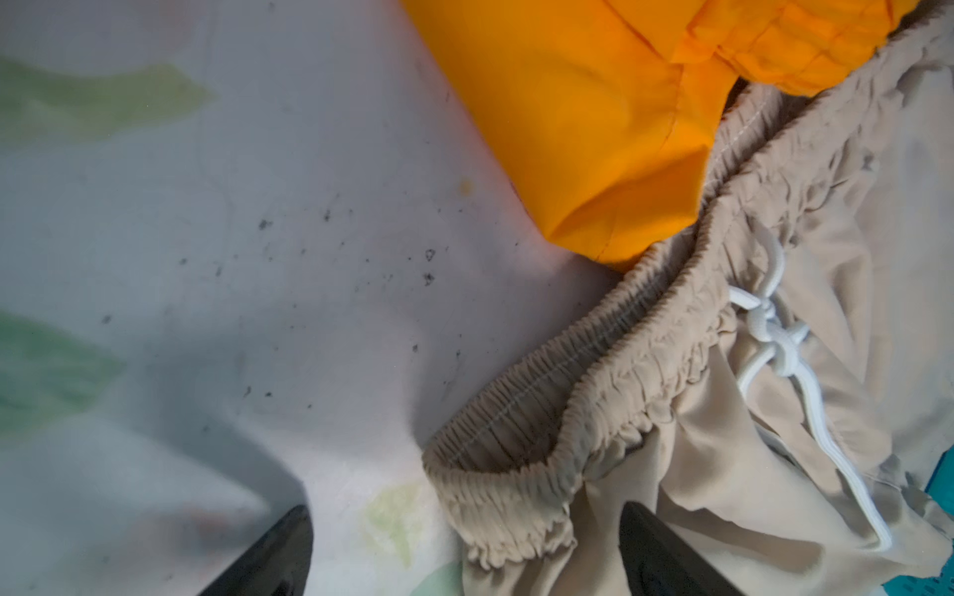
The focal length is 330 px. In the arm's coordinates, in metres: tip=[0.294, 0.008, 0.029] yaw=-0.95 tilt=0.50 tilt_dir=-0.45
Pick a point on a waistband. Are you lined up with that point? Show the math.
Waistband: pixel (516, 433)
Where the gripper would land: (453, 502)
Gap right in the picture ~ 0.025 m
Gap up in the picture ~ 0.013 m
Picture right, in the arm's axes = (cos(yaw), sin(yaw)) = (cos(-0.95), sin(-0.95)) = (0.582, -0.813)
Picture up, in the arm's axes = (-sin(yaw), cos(yaw)) = (0.813, 0.582)
Move = gap right * picture right + gap up * picture up = 0.025 * (0.582, -0.813) + 0.013 * (0.813, 0.582) = (0.025, -0.013) m
New position = tip + move = (0.294, 0.008) + (0.025, -0.013) = (0.319, -0.005) m
Distance to move = sqrt(0.025**2 + (-0.013)**2) = 0.028 m
Lined up (within 0.02 m)? 0.028 >= 0.02, so no
